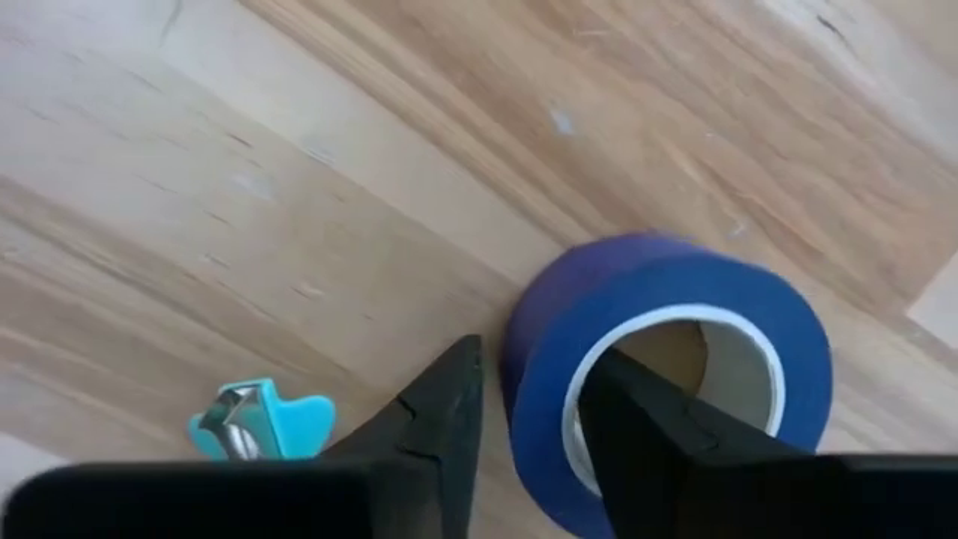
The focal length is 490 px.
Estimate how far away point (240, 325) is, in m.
0.11
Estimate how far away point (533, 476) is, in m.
0.09
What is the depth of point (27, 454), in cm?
10.9
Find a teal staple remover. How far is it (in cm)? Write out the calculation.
Pixel: (264, 424)
Endpoints: (190, 419), (334, 419)
Size in pixels = 334 − 190 = 144 px
Real size ≈ 3.2 cm
Distance = focal length × real size / size in pixels = 490 × 3.2 / 144 = 10.9 cm
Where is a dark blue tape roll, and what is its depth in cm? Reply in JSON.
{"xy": [749, 322], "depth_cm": 8.7}
